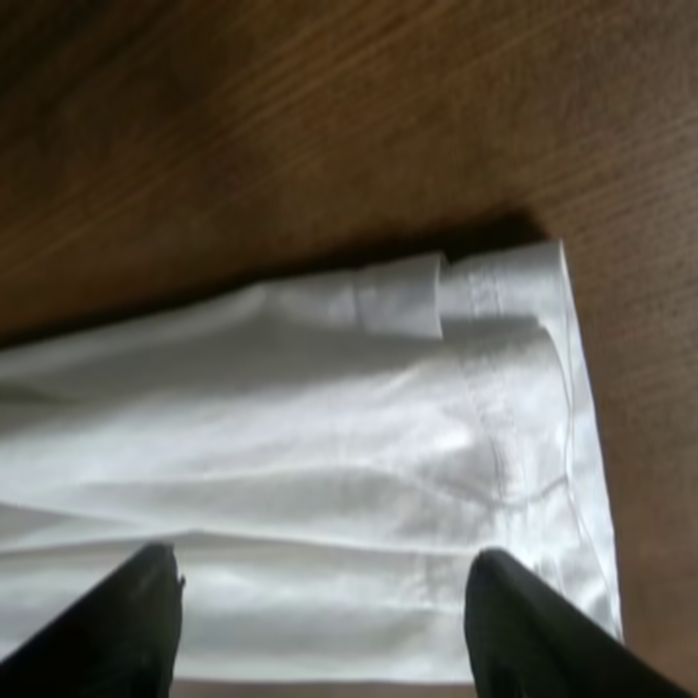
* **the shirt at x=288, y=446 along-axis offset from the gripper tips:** 6.8 centimeters
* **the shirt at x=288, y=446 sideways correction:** left 0.9 centimeters
